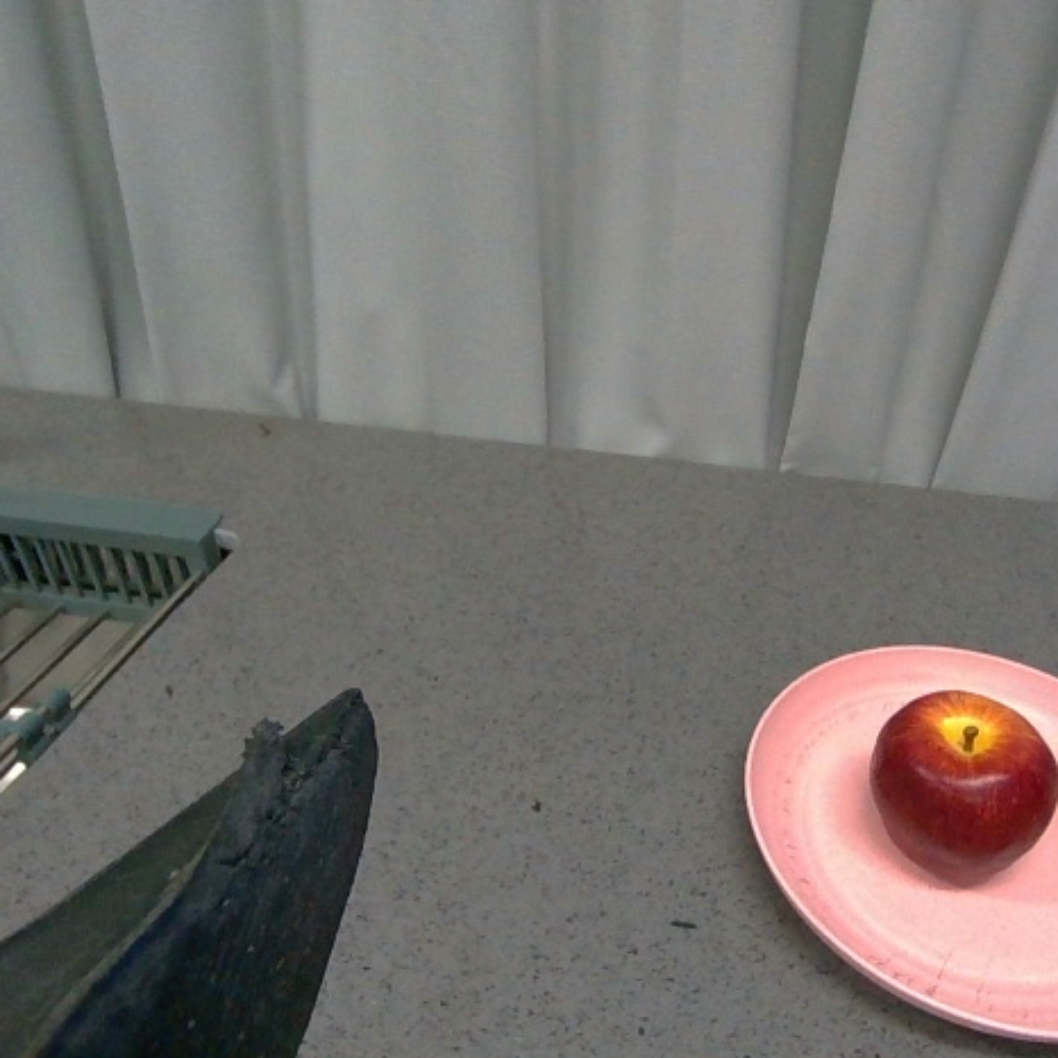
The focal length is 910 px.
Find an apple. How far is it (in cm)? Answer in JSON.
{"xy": [963, 773], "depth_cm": 38.7}
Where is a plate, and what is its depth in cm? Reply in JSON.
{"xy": [1054, 952], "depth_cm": 39.4}
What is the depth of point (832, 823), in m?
0.447
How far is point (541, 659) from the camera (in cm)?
55.2
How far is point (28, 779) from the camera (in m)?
0.458
